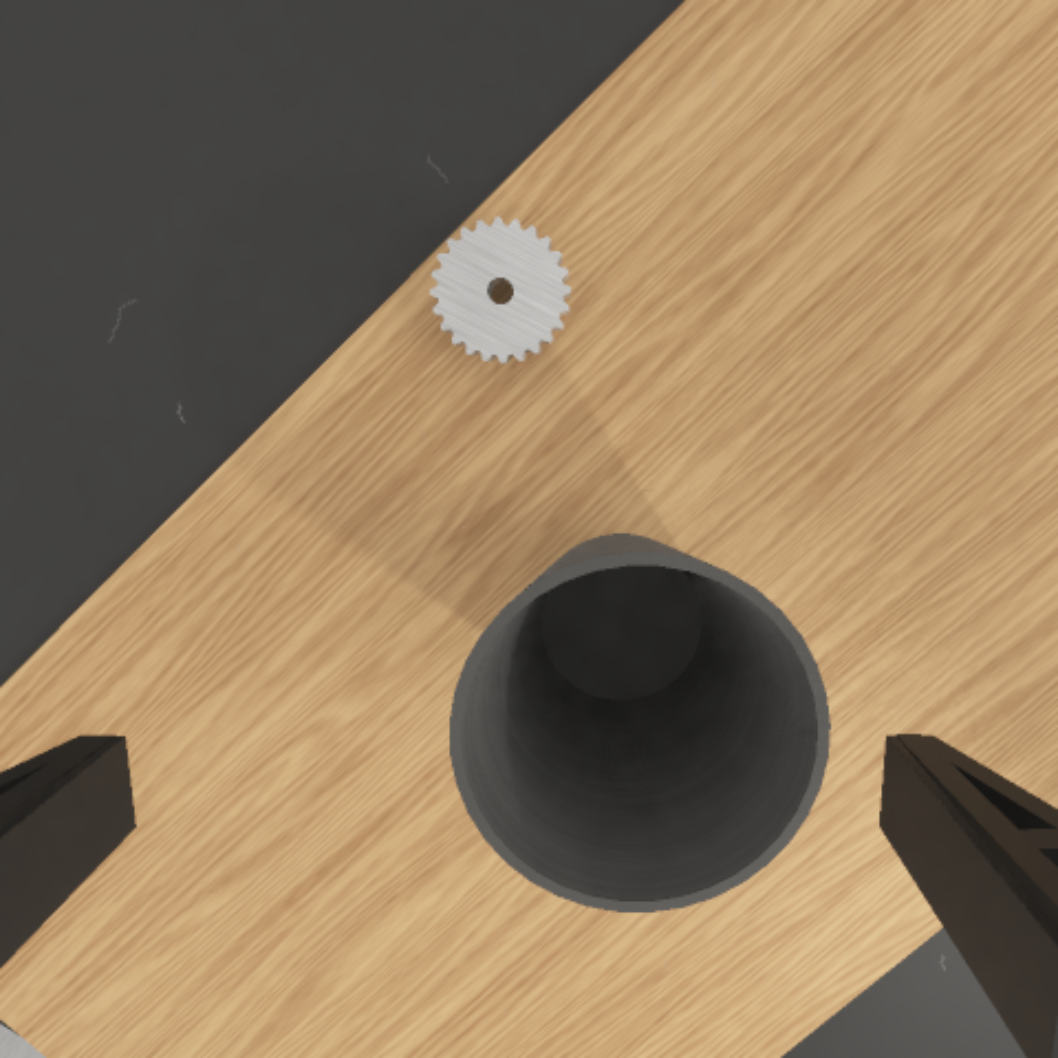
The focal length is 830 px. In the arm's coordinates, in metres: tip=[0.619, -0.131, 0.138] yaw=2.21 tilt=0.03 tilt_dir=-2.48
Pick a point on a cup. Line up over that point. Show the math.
Cup: at (638, 728)
Spot straight below the gripper: (545, 587)
Offset right in the image ~ 0.028 m
Offset up in the image ~ -0.063 m
Image right, in the arm's axes = (cos(yaw), sin(yaw)) = (cos(2.21), sin(2.21)) = (-0.597, 0.803)
Image up, in the arm's axes = (-sin(yaw), cos(yaw)) = (-0.803, -0.597)
Move = offset right * image right + offset up * image up = 0.028 * (-0.597, 0.803) + (-0.063) * (-0.803, -0.597) = (0.034, 0.060) m
New position = tip + move = (0.619, -0.131) + (0.034, 0.060) = (0.653, -0.071) m
Distance to move = sqrt(0.034**2 + 0.060**2) = 0.069 m
Lined up before moving (within 0.02 m)? 0.069 >= 0.02, so no
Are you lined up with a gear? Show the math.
Gear: at (490, 267)
Spot straight below the gripper: (545, 587)
Offset right in the image ~ -0.020 m
Offset up in the image ~ 0.089 m
Image right, in the arm's axes = (cos(yaw), sin(yaw)) = (cos(2.21), sin(2.21)) = (-0.597, 0.803)
Image up, in the arm's axes = (-sin(yaw), cos(yaw)) = (-0.803, -0.597)
Move = offset right * image right + offset up * image up = -0.020 * (-0.597, 0.803) + 0.089 * (-0.803, -0.597) = (-0.060, -0.069) m
New position = tip + move = (0.619, -0.131) + (-0.060, -0.069) = (0.559, -0.200) m
Distance to move = sqrt((-0.060)**2 + (-0.069)**2) = 0.091 m
Lined up (within 0.02 m)? 0.091 >= 0.02, so no
